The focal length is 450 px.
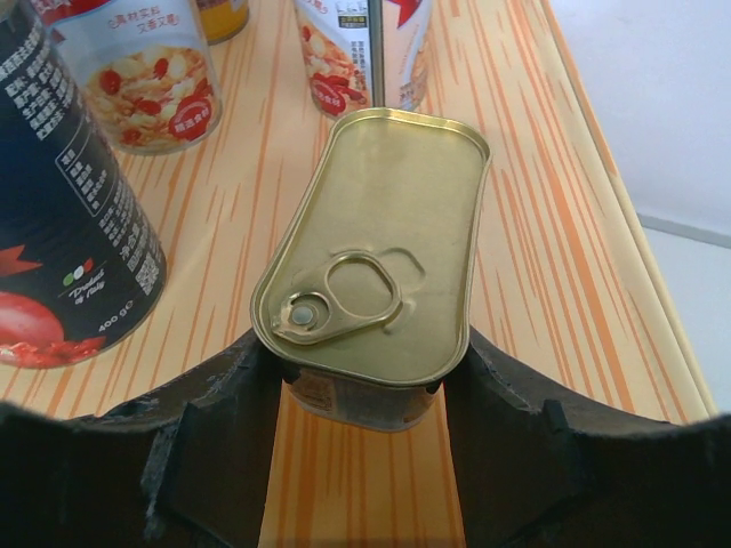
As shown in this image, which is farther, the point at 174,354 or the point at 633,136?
the point at 633,136

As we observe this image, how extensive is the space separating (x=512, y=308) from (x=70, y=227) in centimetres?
14.6

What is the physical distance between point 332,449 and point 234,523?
0.05m

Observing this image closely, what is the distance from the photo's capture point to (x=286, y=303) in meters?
0.11

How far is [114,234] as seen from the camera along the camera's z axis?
141 millimetres

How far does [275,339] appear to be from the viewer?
109 mm

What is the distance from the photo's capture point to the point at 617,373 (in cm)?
15.2

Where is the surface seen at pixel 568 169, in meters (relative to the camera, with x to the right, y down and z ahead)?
(0.091, -0.048, 0.203)

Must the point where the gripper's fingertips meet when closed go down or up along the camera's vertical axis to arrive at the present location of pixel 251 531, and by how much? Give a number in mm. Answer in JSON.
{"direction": "down", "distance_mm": 43}

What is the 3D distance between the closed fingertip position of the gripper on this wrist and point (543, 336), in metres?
0.07

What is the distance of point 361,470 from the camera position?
0.14m

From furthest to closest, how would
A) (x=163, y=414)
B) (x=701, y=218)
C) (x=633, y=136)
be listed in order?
1. (x=701, y=218)
2. (x=633, y=136)
3. (x=163, y=414)

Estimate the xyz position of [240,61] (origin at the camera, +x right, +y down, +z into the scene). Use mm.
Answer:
(-77, -127, 264)

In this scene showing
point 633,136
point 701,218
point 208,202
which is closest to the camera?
point 208,202

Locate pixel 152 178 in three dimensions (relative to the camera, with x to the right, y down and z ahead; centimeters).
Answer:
(-10.4, -4.6, 21.4)

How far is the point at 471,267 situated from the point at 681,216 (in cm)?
60.6

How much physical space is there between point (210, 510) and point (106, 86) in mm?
186

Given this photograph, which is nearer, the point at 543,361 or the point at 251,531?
the point at 251,531

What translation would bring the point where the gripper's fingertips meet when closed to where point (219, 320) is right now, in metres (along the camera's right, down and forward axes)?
(-0.054, 0.001, 0.018)

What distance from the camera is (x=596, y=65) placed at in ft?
1.52

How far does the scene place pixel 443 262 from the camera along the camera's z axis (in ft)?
0.41

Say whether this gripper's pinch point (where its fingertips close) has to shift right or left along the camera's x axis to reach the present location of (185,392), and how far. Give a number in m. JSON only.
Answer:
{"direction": "left", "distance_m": 0.033}

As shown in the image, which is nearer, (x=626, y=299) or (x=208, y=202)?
(x=626, y=299)

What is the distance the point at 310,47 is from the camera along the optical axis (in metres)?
0.21

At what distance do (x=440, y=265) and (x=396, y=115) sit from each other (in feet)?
0.21

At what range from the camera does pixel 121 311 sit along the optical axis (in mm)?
155

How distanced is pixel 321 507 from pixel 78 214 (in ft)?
0.36
